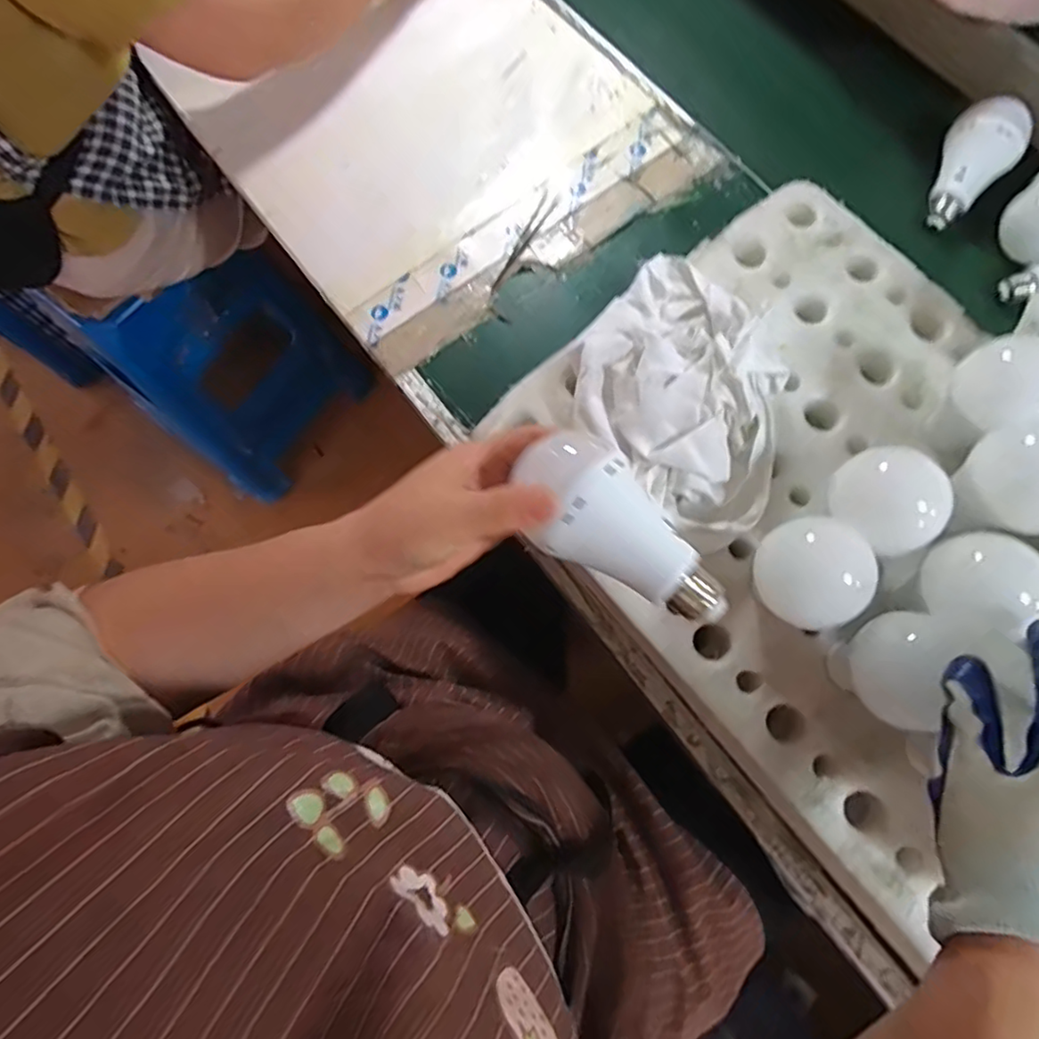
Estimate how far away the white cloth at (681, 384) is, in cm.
43.9
